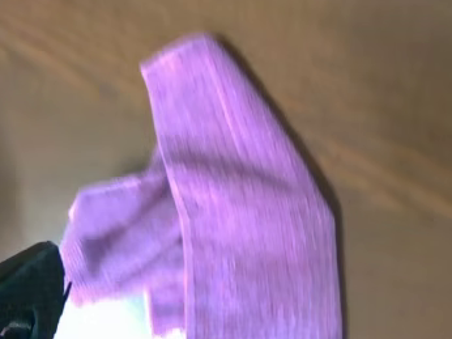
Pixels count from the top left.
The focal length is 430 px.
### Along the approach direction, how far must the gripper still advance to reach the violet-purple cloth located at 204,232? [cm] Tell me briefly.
About 19.5 cm, forward only.

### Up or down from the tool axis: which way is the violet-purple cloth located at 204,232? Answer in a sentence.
You'd move down.

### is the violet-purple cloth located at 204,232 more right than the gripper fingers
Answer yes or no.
no

